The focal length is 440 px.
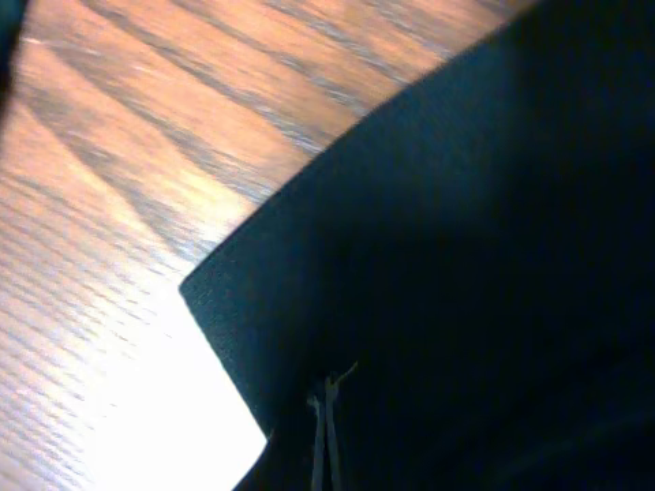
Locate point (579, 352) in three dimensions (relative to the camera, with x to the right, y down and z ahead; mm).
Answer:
(55, 23, 96)

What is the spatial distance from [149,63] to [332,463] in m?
0.093

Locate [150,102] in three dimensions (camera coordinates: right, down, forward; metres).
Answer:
(-0.041, -0.033, 0.102)

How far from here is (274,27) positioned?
9.7 centimetres

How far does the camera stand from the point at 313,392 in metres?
0.081

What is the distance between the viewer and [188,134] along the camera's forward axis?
0.334 ft

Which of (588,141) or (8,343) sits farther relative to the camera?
(8,343)

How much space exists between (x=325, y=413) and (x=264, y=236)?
44 mm

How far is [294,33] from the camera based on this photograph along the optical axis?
0.097m

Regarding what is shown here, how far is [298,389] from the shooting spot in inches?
4.06

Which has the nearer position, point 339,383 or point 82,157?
point 339,383

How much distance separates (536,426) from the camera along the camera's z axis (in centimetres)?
9.8

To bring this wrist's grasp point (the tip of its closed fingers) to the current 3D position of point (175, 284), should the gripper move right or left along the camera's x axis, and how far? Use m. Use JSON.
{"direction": "left", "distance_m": 0.035}

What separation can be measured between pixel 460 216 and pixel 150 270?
0.239 ft

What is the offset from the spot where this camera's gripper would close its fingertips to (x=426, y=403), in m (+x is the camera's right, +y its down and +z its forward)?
(0.024, 0.001, 0.005)

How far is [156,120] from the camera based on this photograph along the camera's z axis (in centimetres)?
10.3

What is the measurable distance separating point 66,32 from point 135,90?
2.3cm

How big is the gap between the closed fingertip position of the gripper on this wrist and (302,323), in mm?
18

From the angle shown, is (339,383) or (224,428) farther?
(224,428)

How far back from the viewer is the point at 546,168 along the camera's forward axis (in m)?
0.093

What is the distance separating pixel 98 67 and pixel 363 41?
0.063m

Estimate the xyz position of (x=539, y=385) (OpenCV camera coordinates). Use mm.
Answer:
(47, 31, 98)

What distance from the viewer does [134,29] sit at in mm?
102

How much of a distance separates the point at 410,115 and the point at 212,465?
0.094 metres
